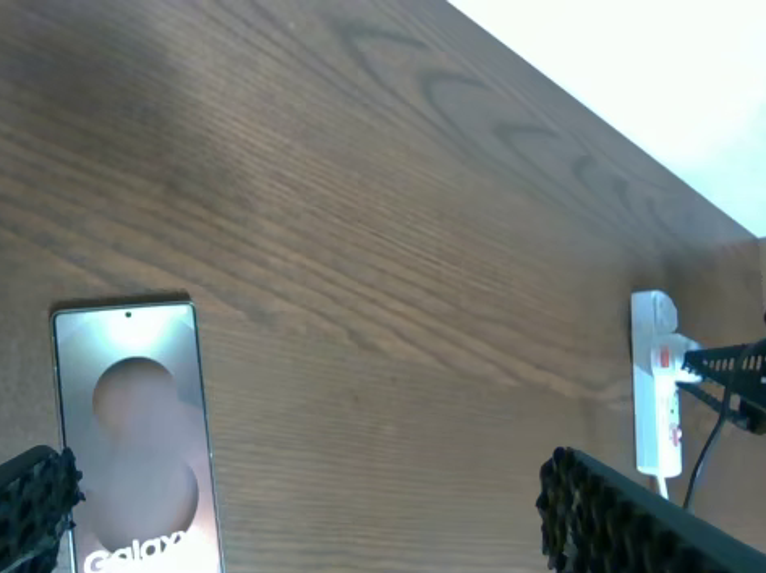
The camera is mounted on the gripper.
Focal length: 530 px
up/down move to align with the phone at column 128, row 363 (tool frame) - 89 millimeters down
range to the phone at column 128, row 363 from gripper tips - 214 millimeters
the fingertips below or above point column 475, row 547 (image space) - above
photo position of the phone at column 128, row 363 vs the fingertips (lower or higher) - higher
